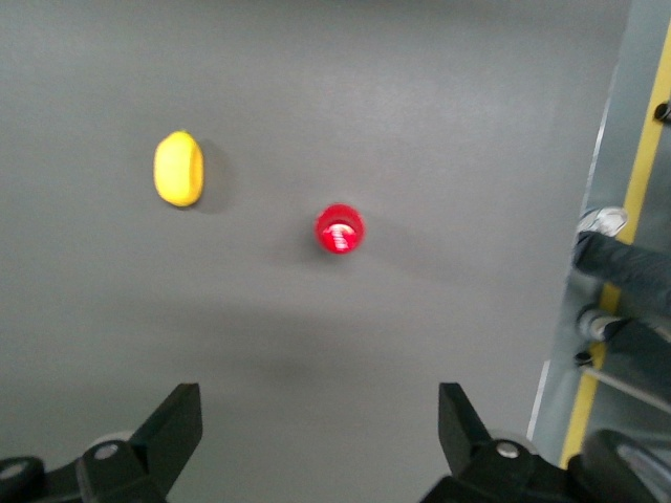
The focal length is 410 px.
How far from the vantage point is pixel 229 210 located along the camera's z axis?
50.6 centimetres

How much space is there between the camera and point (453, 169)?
19.76 inches

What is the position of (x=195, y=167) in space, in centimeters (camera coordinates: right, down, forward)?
(-16.9, -9.9, 46.9)

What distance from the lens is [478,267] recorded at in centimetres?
52.1

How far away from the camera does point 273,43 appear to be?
0.478 meters

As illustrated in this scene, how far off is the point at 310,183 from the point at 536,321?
347 millimetres

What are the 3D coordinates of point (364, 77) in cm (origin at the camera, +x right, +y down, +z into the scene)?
(2.9, -21.1, 48.5)

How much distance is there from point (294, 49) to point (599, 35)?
0.368 meters

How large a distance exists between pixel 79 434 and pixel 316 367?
0.341m

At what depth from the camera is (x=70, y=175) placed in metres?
0.499

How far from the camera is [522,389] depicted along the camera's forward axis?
1.801 ft

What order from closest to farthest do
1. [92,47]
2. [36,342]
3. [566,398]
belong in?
[92,47] → [36,342] → [566,398]

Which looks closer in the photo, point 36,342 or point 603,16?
point 603,16

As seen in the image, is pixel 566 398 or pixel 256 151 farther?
pixel 566 398

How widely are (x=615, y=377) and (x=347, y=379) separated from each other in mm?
1017

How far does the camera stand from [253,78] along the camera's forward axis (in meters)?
0.484

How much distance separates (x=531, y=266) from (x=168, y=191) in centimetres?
45.7

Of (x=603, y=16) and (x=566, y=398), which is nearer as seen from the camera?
(x=603, y=16)

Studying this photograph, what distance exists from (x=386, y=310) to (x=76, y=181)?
16.71 inches

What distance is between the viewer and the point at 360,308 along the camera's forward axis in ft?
1.731

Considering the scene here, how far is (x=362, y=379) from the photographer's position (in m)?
0.543

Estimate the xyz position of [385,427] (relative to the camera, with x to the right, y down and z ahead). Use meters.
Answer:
(0.062, 0.242, 0.555)

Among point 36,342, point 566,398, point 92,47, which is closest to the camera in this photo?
point 92,47
